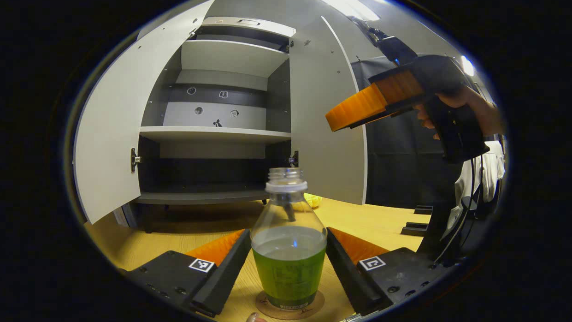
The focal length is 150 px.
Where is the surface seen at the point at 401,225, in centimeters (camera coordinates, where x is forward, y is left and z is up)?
(32.5, -37.6, -23.9)

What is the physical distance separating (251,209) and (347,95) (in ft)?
1.973

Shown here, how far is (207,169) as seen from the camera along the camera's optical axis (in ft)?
1.888

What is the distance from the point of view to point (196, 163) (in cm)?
55.2

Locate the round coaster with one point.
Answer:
[289, 314]

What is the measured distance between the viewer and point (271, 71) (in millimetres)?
653

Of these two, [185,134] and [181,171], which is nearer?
[185,134]

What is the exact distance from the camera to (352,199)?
280 millimetres

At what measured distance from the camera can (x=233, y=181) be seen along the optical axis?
2.076ft

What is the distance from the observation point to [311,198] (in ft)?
1.835

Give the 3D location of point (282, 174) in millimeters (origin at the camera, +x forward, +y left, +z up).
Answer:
(113, 3, -12)

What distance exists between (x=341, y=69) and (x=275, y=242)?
0.398 metres

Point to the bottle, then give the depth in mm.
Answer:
(289, 251), 90 mm

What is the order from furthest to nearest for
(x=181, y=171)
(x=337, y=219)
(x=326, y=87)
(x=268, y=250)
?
(x=181, y=171), (x=337, y=219), (x=326, y=87), (x=268, y=250)

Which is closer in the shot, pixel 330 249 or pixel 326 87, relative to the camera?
pixel 330 249

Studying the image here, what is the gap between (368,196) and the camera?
3.188 ft

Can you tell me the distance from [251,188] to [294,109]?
1.138 feet

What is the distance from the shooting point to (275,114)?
0.617m

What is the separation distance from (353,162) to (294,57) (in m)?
0.516
